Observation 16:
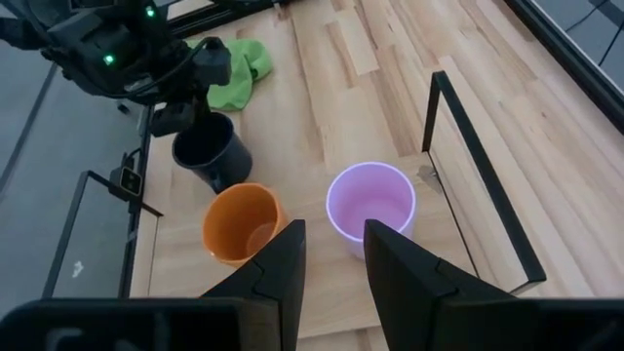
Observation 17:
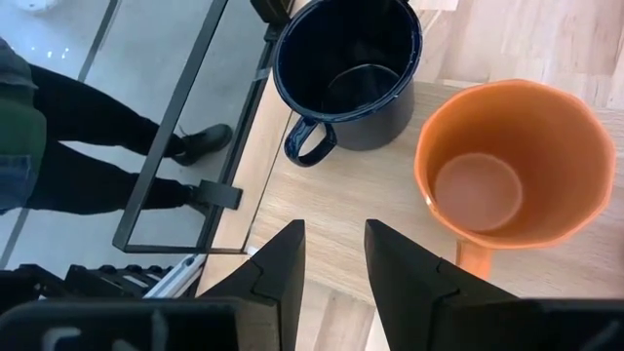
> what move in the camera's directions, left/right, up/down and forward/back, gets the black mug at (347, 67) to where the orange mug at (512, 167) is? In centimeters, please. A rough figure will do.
right by 11 centimetres, down by 9 centimetres, back by 5 centimetres
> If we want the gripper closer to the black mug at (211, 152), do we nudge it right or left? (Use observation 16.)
left
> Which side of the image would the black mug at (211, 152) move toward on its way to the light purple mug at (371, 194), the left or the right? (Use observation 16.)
right
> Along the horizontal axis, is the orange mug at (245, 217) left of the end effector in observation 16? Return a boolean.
true
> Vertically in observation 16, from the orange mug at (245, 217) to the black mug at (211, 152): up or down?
up
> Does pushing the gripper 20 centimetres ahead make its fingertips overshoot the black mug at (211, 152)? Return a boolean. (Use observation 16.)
false
